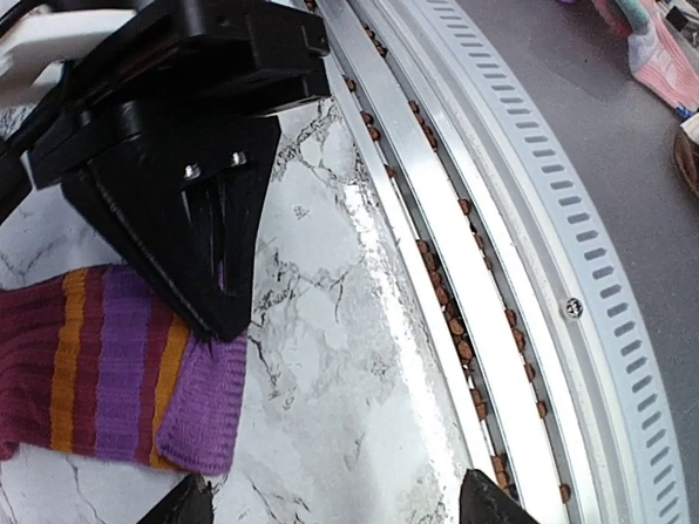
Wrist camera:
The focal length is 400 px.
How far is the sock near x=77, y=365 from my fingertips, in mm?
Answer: Something like 120 millimetres.
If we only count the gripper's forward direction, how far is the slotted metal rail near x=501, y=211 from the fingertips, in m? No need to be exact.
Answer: Still 0.12 metres.
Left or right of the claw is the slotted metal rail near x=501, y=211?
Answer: Right.
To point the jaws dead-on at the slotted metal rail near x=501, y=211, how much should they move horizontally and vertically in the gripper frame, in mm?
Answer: Move the gripper 84 millimetres to the right and 46 millimetres up.
